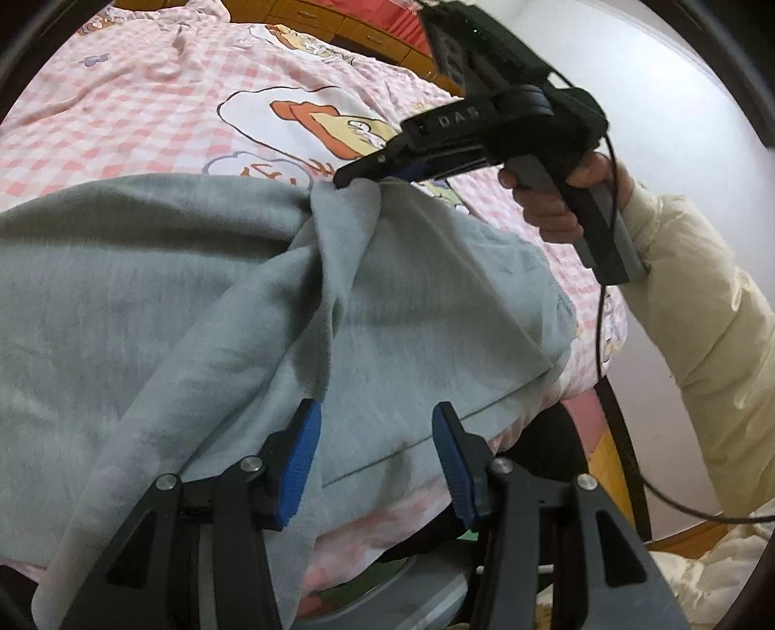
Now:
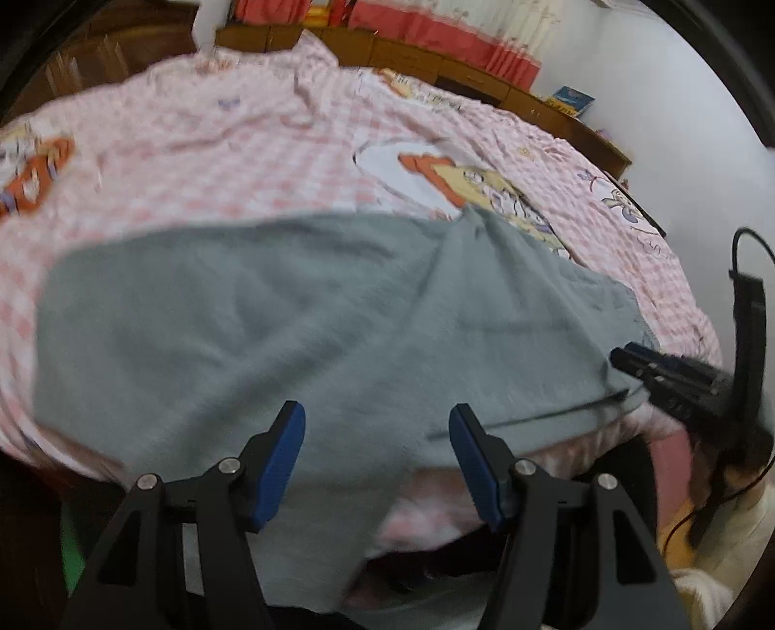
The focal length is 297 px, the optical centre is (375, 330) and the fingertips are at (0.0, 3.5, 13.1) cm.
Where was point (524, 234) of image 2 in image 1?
[419, 188]
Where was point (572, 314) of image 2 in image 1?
[483, 285]
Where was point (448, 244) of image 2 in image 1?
[322, 214]
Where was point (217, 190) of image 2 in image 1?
[46, 165]
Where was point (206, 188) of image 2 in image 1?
[36, 163]
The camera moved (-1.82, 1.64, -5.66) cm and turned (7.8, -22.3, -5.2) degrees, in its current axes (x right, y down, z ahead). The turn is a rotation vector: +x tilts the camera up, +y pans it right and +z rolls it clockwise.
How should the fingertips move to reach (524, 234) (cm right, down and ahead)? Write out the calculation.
Same point in image 1: (419, 188)
Lens distortion: too large to triangulate
Depth by eye ~ 25.7 cm
Right of the camera ~ 14.8 cm
Down from the camera ~ -9.5 cm
From the fingertips = (right, down, depth) - fingertips = (14.8, -9.5, 25.7) - (0.0, 3.5, 13.1) = (14.8, -13.0, 12.6) cm
Is that point where the fingertips would close? no
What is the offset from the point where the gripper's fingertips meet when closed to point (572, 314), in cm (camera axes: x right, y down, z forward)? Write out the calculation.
Same point in image 1: (483, 285)
Lens distortion: too large to triangulate
Depth by eye ~ 21.8 cm
Right of the camera ~ 17.2 cm
Down from the camera ~ -1.4 cm
From the fingertips = (right, down, depth) - fingertips = (17.2, -1.4, 21.8) - (0.0, 3.5, 13.1) = (17.2, -4.9, 8.7) cm
Is that point where the fingertips would close? no
